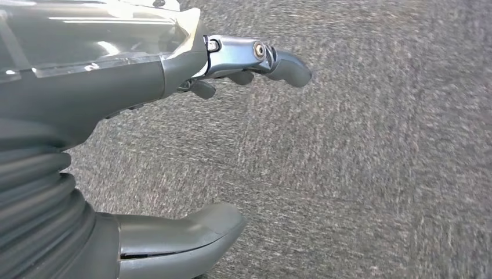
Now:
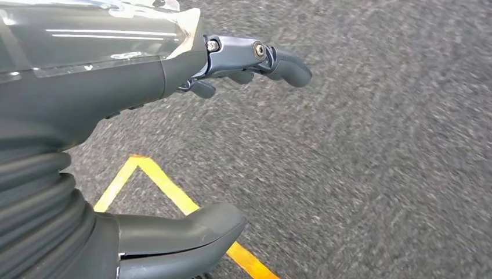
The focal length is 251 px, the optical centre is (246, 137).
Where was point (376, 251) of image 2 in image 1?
out of view
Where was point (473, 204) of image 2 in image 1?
out of view
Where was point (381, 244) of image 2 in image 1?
out of view
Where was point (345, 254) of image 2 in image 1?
out of view
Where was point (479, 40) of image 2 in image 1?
out of view
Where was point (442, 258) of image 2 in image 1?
out of view
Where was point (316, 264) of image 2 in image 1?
out of view
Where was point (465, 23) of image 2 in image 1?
out of view
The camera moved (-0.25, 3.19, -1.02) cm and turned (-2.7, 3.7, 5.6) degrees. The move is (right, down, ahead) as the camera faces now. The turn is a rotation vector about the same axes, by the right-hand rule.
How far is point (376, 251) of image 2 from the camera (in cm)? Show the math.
Match in image 1: out of view, so can't triangulate
Estimated depth: about 48.8 cm
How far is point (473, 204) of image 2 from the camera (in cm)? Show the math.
Match in image 1: out of view, so can't triangulate
Estimated depth: about 46.6 cm
